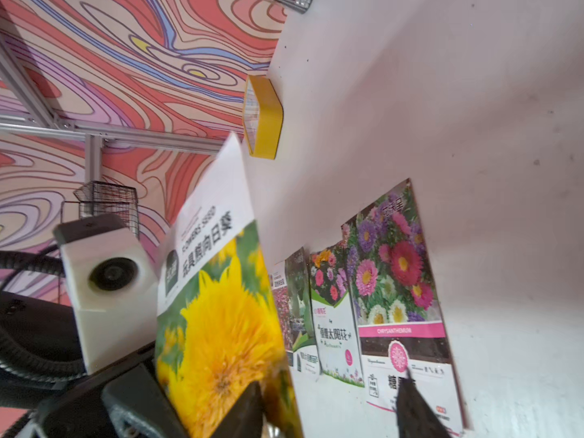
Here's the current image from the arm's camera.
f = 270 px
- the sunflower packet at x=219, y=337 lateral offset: left by 46 millimetres
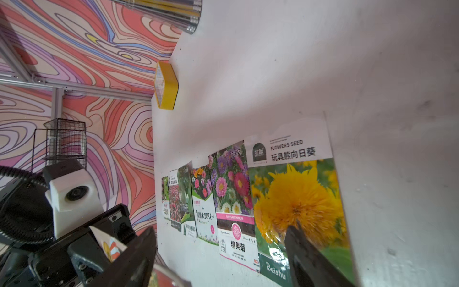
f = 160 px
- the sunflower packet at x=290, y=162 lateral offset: right by 78 millimetres
